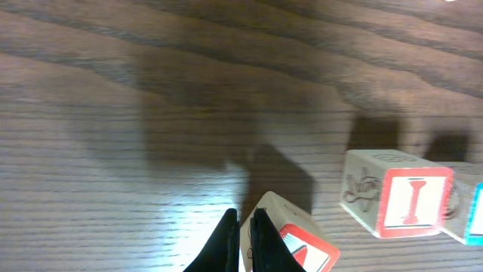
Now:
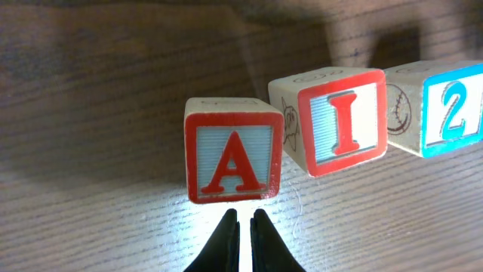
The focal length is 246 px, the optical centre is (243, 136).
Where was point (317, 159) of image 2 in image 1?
[386, 223]
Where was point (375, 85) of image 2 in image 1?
[444, 178]
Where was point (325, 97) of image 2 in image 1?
[406, 178]
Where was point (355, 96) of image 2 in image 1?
[424, 183]
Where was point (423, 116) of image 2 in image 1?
[473, 211]
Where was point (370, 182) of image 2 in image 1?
[403, 253]
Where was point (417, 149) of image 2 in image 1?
[461, 236]
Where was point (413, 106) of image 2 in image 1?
[464, 200]
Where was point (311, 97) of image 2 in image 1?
[395, 176]
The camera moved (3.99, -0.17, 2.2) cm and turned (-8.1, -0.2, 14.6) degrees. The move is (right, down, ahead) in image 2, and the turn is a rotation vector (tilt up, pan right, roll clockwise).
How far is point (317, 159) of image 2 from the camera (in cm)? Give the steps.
In image 1: (386, 223)
Lens distortion: small
Corrected for the turn = (386, 223) rotated by (8.1, 0.2, -14.6) degrees = (396, 149)
Parallax in x = 396 - 317 = 79 px
Pixels from centre = 396 - 243 = 153 px
Depth = (focal length * move right - pixels from centre * move ahead) / parallax = (246 * 3.99 - 153 * 2.2) / 79 = (981.54 - 336.6) / 79 = 644.94 / 79 = 8.2 cm
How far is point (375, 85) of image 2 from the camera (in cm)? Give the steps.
In image 1: (444, 178)
Lens distortion: small
Corrected for the turn = (444, 178) rotated by (8.1, 0.2, -14.6) degrees = (445, 91)
Parallax in x = 445 - 375 = 70 px
Pixels from centre = 445 - 243 = 202 px
Depth = (focal length * move right - pixels from centre * move ahead) / parallax = (246 * 3.99 - 202 * 2.2) / 70 = (981.54 - 444.4) / 70 = 537.14 / 70 = 7.7 cm
